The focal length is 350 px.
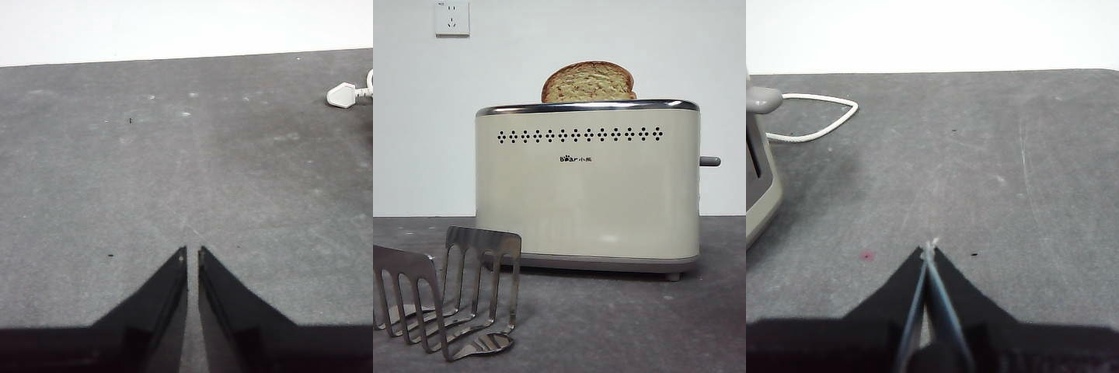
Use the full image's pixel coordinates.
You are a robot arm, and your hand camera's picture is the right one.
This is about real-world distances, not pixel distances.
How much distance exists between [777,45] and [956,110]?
1.301 ft

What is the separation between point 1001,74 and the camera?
0.697m

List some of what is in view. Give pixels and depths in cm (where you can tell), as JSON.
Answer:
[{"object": "button", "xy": [754, 100], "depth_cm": 24.4}, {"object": "cord", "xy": [838, 123]}]

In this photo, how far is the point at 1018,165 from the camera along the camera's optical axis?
412mm

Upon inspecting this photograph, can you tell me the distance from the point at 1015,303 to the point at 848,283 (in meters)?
0.126

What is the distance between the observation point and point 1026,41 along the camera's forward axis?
0.689m

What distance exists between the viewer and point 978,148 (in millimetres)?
450

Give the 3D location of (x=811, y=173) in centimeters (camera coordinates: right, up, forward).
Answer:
(-13.9, 1.6, 40.2)

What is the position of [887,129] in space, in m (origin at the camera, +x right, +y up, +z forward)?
(-0.063, 0.080, 0.497)

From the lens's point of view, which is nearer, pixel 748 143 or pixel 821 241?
pixel 748 143

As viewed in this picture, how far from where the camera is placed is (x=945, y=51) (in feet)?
2.292

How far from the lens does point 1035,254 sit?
0.963 ft

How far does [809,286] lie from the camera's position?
269 millimetres

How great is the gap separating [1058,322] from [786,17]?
688 mm

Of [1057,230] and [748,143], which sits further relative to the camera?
[1057,230]

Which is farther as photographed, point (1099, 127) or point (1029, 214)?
point (1099, 127)

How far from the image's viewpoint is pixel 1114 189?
0.369 meters

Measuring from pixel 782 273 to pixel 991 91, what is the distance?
0.469 meters
